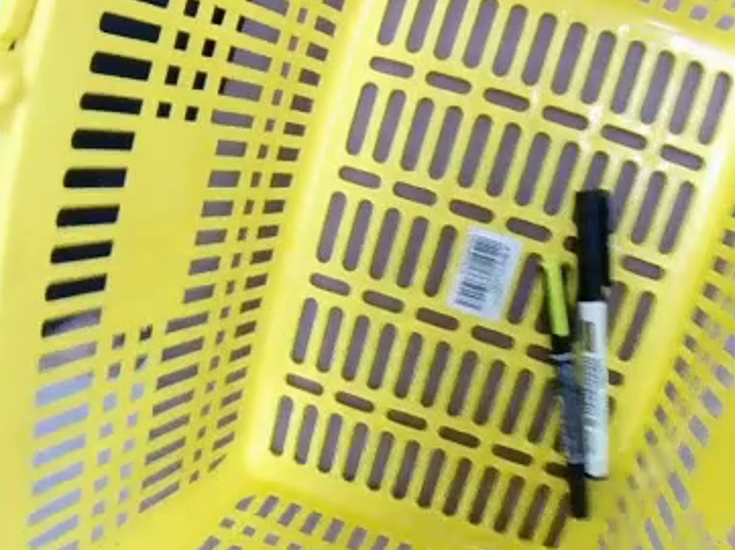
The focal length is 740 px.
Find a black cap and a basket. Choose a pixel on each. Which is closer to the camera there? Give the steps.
Black cap: at (593, 200), depth ≈ 31.1 cm
Basket: at (231, 404), depth ≈ 34.9 cm
Depths: 31.1 < 34.9
Closer to the camera: black cap
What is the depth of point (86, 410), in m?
0.238
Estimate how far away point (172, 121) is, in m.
0.222
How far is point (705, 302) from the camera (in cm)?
30.4
